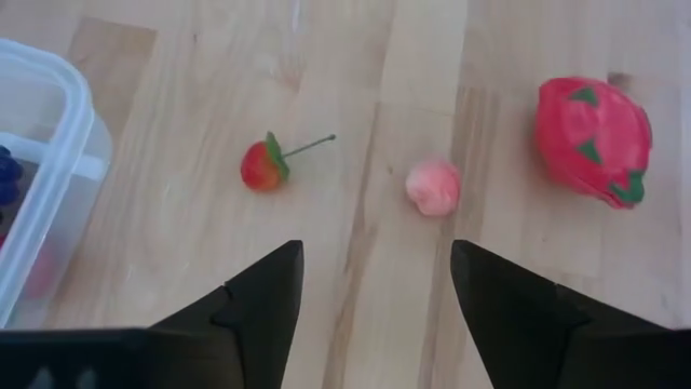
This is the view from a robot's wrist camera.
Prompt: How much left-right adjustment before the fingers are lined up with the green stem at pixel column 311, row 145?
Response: 3.2 cm to the left

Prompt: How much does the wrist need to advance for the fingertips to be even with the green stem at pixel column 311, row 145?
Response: About 10.3 cm

